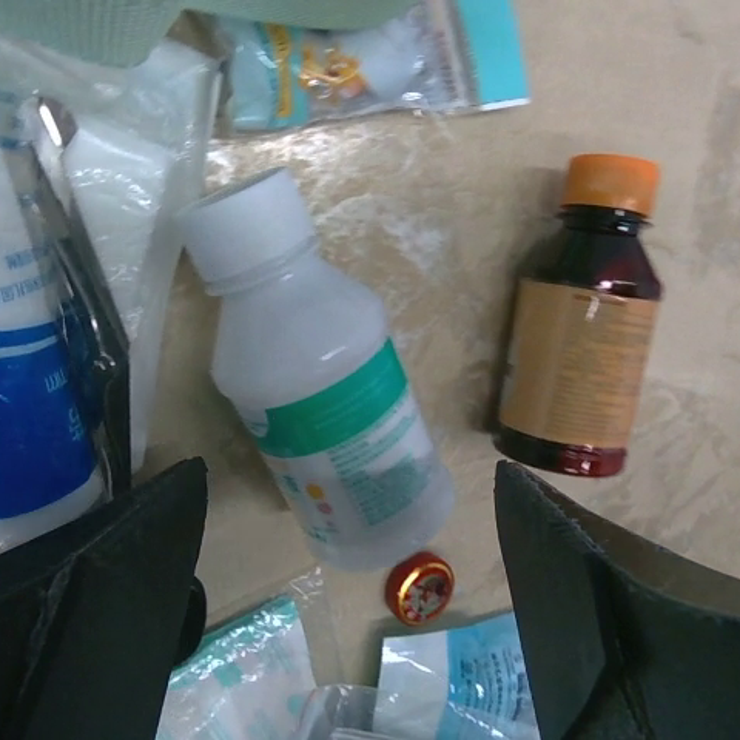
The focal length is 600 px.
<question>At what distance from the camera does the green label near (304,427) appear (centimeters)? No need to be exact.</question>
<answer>Approximately 14 cm.</answer>
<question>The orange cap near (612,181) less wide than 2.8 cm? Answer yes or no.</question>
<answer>Yes.</answer>
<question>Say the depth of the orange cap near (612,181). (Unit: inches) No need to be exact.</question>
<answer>Approximately 7 in.</answer>
